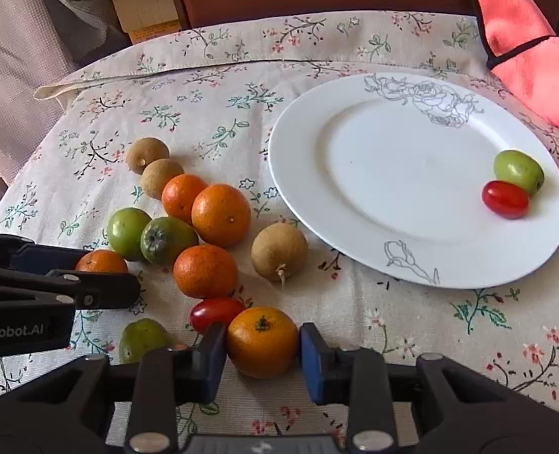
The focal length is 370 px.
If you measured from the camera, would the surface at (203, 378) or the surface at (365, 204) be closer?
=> surface at (203, 378)
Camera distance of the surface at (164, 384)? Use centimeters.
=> 7.5
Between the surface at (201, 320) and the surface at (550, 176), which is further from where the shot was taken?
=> surface at (550, 176)
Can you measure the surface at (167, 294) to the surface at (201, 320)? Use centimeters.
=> 3.8
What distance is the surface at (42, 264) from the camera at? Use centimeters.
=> 17.7
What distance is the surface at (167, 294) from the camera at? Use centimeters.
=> 19.8
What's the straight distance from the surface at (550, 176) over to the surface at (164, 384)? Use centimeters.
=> 26.2
